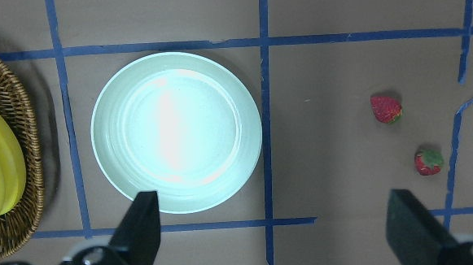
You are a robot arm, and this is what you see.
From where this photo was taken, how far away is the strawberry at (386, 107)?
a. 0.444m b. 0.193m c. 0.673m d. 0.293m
a.
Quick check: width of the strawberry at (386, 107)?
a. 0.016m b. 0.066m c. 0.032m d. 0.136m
c.
